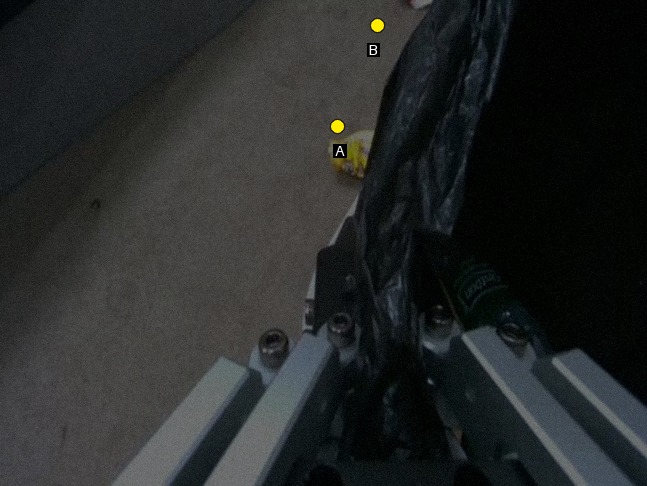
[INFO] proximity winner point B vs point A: point A
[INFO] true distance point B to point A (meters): 0.211
